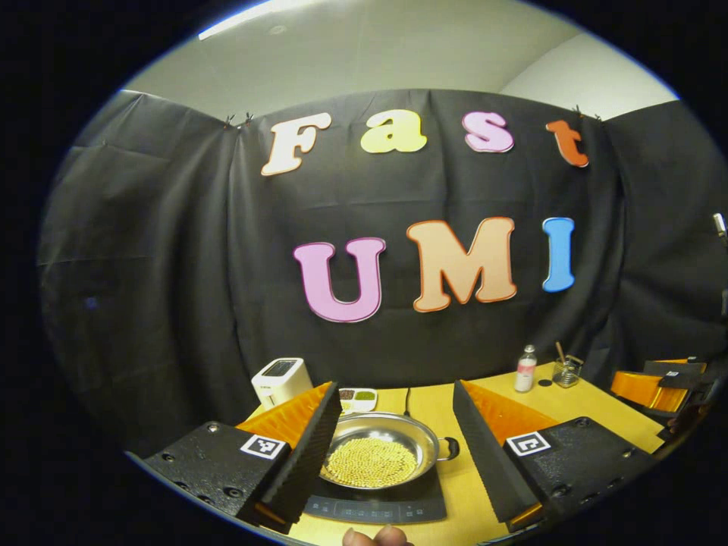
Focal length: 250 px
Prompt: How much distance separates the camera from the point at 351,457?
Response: About 0.366 m from the camera.

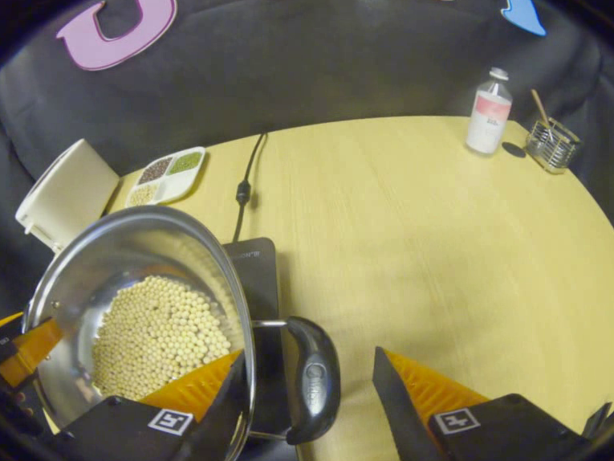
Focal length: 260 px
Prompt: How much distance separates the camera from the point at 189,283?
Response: About 0.208 m from the camera.

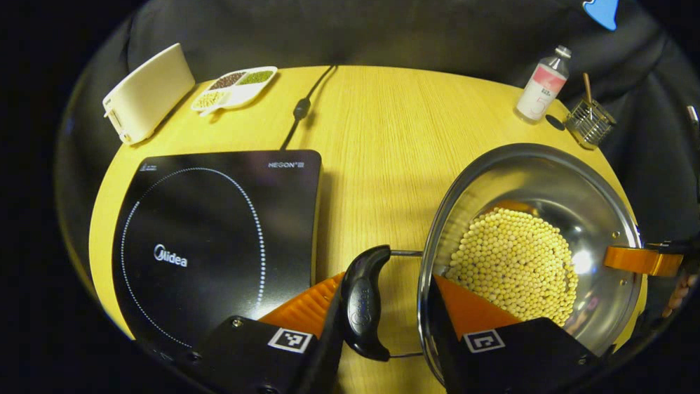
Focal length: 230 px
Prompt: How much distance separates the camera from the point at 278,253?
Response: About 0.145 m from the camera.

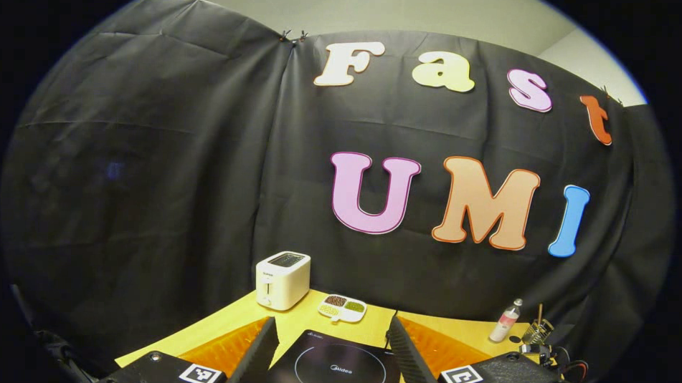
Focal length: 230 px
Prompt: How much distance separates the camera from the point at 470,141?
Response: About 0.661 m from the camera.

